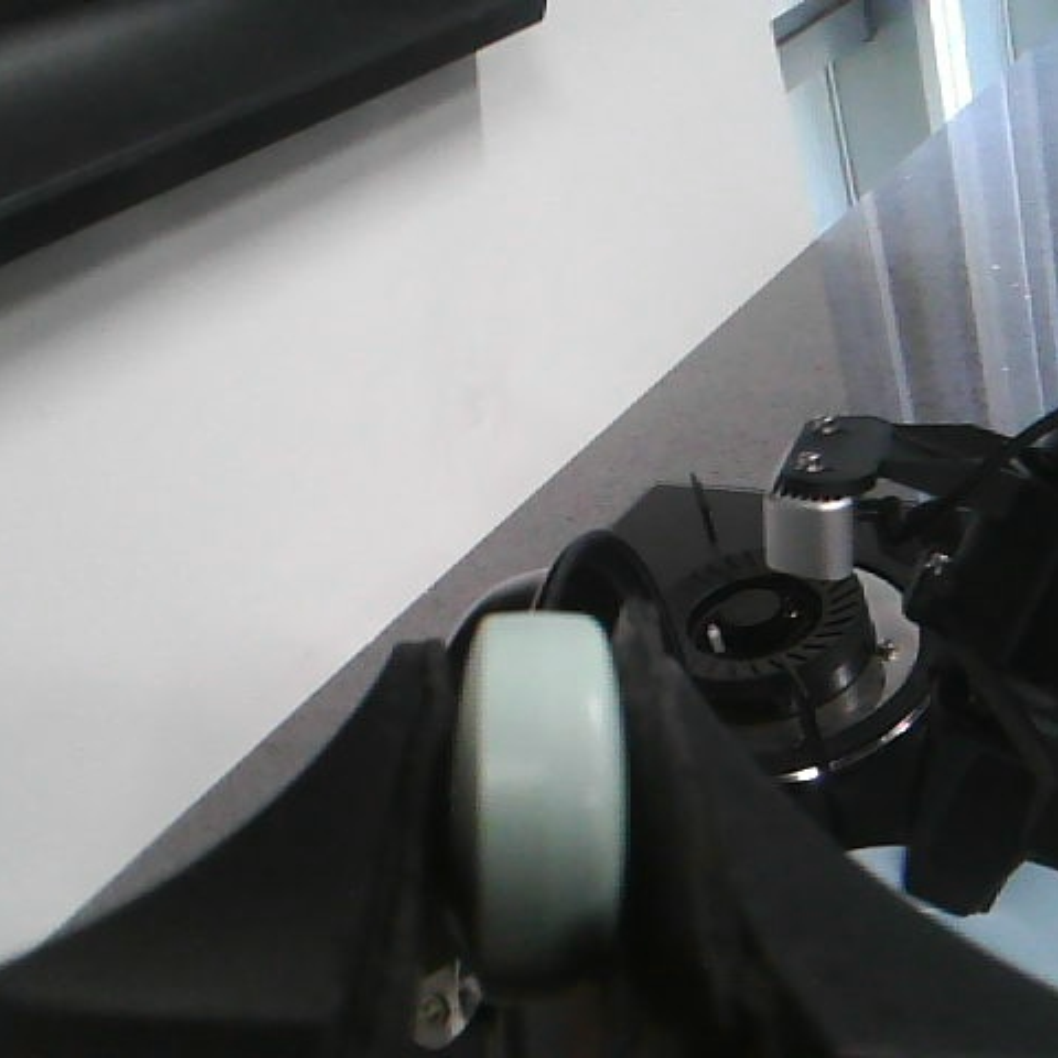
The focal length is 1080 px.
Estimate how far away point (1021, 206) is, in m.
1.006
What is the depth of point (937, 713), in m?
0.316
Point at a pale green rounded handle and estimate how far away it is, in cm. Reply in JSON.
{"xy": [538, 805], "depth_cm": 8.9}
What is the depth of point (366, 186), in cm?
67.0
